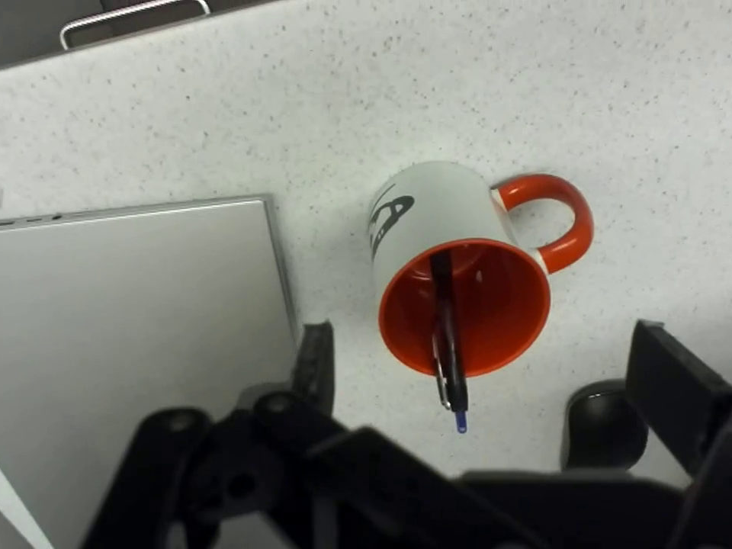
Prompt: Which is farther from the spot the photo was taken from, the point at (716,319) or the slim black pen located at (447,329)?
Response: It would be the point at (716,319).

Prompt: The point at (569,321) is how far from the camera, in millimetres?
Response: Estimated at 396 millimetres.

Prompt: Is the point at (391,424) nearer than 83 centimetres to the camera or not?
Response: yes

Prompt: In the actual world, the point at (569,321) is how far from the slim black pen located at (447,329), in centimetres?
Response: It's about 14.3 centimetres.

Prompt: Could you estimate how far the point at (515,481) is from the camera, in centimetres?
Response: 9.5 centimetres from the camera.

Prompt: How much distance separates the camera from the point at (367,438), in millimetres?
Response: About 97 millimetres.

